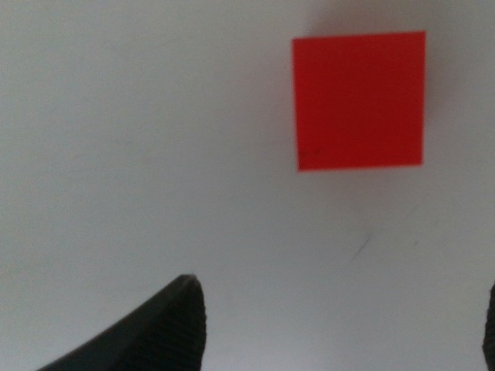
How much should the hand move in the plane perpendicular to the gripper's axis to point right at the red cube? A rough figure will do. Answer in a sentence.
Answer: Translate 8mm right and 43mm up.
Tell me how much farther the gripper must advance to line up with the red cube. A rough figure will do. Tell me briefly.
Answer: Still 72mm.
